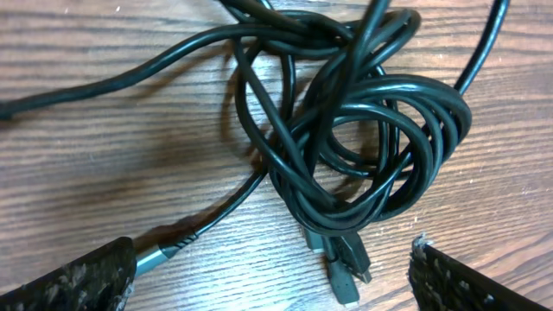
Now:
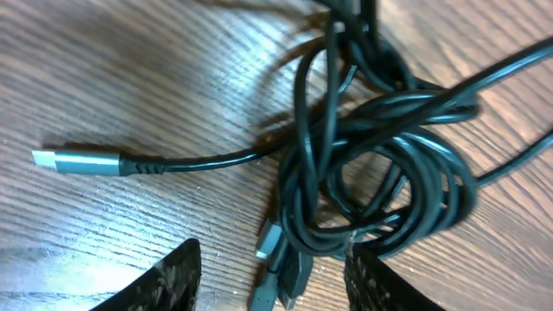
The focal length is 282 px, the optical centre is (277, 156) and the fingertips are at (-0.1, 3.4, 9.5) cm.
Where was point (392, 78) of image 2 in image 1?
[329, 38]
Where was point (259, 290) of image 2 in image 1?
[334, 280]
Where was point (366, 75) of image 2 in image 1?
[305, 54]
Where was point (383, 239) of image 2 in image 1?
[410, 181]
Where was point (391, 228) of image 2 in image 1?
[412, 166]
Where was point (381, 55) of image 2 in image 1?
[304, 30]
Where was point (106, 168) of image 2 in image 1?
[156, 260]
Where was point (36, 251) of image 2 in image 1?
out of view
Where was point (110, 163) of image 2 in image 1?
[156, 255]
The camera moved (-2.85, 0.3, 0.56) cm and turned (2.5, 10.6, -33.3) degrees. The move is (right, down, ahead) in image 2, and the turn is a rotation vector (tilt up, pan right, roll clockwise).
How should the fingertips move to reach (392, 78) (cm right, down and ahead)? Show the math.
In image 1: (329, 38)
Lens distortion: small
Without the rotation = (329, 38) rotated by (-2.5, -10.6, 33.3) degrees = (328, 86)
Shift in x = 328 - 392 = -64 px
Pixels from centre = 328 - 277 = 51 px
Depth = (focal length × move right - pixels from centre × move ahead) / shift = (282 × (-2.85) - 51 × 0.56) / (-64) = (-803.7 - 28.56) / (-64) = -832.26 / (-64) = 13.0 cm
Right of the camera = (x - centre x) × depth / focal length = (392 - 277) × 13.0 / 282 = 5.3 cm
Down from the camera = (y - centre y) × depth / focal length = (78 - 156) × 13.0 / 282 = -3.6 cm
From the fingertips = (right, down, depth) - fingertips = (5.3, -3.6, 13.0) - (-0.1, 3.4, 9.5) = (5.4, -7.0, 3.5) cm
Between the fingers? no
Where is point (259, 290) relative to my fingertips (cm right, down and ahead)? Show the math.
In image 1: (334, 280)
Lens distortion: small
Without the rotation = (334, 280) rotated by (-2.5, -10.6, 33.3) degrees = (202, 291)
Shift in x = 202 - 259 = -57 px
Pixels from centre = 202 - 277 = -75 px
Depth = (focal length × move right - pixels from centre × move ahead) / shift = (282 × (-2.85) - (-75) × 0.56) / (-57) = (-803.7 - (-42)) / (-57) = -761.7 / (-57) = 13.4 cm
Right of the camera = (x - centre x) × depth / focal length = (259 - 277) × 13.4 / 282 = -0.9 cm
Down from the camera = (y - centre y) × depth / focal length = (290 - 156) × 13.4 / 282 = 6.4 cm
From the fingertips = (right, down, depth) - fingertips = (-0.9, 6.4, 13.4) - (-0.1, 3.4, 9.5) = (-0.8, 3.0, 3.9) cm
Between the fingers? no
